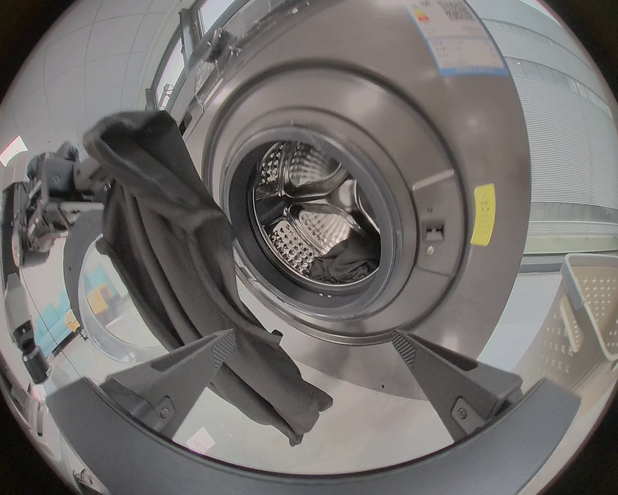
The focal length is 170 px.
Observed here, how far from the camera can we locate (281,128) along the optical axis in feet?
0.547

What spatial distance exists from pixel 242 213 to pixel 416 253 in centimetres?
31.1

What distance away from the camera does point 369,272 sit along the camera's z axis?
35.9 cm

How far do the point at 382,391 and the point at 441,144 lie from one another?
1.720 feet

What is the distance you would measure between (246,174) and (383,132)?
23.2cm

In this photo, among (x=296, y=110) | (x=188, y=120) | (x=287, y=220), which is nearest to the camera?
(x=296, y=110)

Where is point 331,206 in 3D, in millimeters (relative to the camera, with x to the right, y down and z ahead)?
(65, -125, 503)

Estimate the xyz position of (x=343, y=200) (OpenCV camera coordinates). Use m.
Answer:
(0.096, -0.133, 0.469)

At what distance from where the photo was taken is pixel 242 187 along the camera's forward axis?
0.290 metres

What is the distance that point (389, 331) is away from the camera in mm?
225

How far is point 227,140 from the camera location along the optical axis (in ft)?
0.722

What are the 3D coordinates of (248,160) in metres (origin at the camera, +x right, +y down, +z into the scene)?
(-0.095, -0.134, 0.233)

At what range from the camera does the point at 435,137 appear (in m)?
0.099

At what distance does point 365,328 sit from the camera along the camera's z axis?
250 millimetres

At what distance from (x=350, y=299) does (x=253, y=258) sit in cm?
21.8

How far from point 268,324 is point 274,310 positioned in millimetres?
104

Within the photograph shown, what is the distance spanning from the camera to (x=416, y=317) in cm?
18.8

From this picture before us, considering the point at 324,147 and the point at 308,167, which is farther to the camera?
the point at 308,167

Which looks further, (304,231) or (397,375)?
(304,231)

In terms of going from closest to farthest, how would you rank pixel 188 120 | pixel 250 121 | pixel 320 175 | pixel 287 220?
pixel 250 121 → pixel 188 120 → pixel 320 175 → pixel 287 220

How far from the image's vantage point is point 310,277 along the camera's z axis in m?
0.418

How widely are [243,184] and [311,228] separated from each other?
33.6 centimetres
